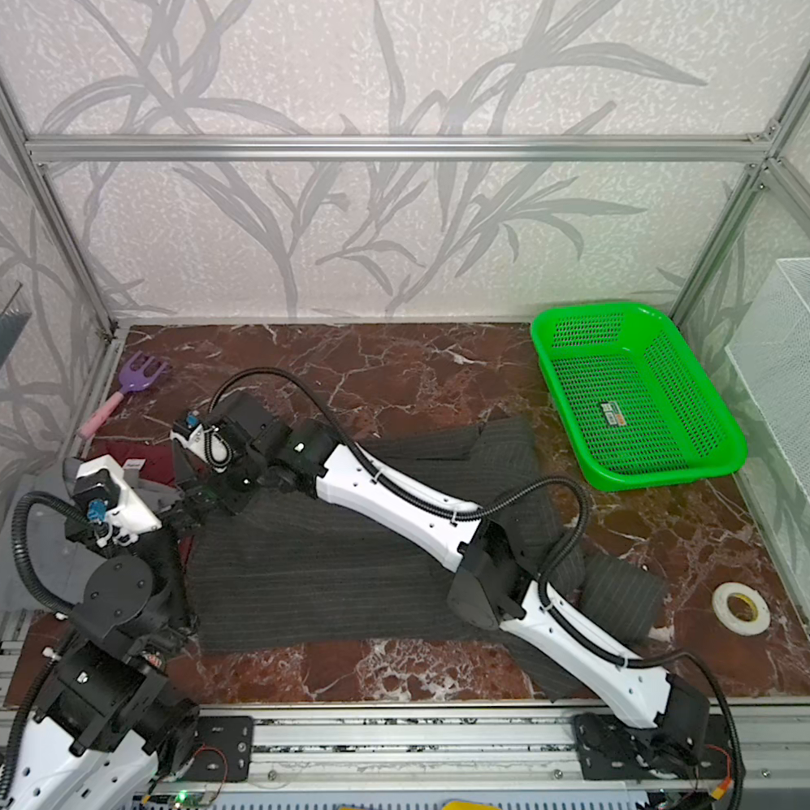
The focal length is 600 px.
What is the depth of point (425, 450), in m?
1.029
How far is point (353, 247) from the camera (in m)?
1.156
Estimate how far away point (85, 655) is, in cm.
53.8
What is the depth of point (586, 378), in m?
1.151
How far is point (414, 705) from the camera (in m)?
0.802
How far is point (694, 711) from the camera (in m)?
0.662
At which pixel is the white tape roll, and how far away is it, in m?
(725, 591), 0.884 m
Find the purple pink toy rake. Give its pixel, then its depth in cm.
(135, 378), 114.7 cm
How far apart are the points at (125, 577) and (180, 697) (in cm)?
26.4
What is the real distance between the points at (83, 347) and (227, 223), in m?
0.410
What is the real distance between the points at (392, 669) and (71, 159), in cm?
94.4
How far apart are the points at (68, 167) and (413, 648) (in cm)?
94.9
